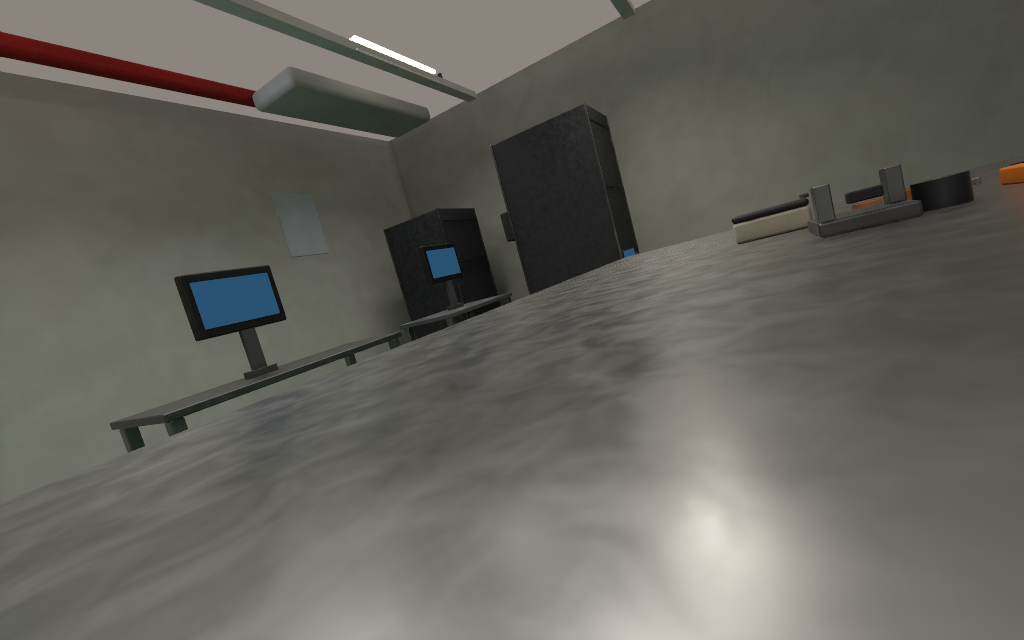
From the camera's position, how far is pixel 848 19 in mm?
3829

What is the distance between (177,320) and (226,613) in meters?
4.490

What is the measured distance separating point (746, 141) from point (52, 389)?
6012mm

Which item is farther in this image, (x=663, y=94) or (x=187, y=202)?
(x=663, y=94)

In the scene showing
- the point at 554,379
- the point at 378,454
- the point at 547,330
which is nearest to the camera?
the point at 378,454

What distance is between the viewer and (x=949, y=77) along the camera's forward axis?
3622 mm

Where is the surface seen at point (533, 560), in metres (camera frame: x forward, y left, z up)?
(0.125, -0.006, -0.068)

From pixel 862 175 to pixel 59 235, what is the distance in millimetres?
6496

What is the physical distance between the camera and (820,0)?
3.886 meters

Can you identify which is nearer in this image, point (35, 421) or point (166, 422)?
point (166, 422)

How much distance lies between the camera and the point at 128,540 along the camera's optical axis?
226 mm

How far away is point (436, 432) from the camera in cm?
26.4

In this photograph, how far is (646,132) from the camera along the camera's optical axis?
4.766 metres

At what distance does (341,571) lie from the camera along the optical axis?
5.74 inches

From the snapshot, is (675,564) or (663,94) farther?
(663,94)

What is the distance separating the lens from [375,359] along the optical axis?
74.7 centimetres

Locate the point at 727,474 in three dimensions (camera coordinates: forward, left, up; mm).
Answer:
(141, -68, -49)

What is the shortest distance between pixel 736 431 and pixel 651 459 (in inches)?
1.36

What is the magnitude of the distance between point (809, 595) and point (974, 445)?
77 mm

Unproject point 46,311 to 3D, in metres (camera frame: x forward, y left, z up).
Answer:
(3.061, 3.205, 0.059)

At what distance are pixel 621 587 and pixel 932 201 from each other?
90.4cm

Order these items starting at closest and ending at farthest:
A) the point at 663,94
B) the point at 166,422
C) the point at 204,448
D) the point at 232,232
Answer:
1. the point at 204,448
2. the point at 166,422
3. the point at 232,232
4. the point at 663,94

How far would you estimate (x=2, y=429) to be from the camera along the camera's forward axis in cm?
279.7
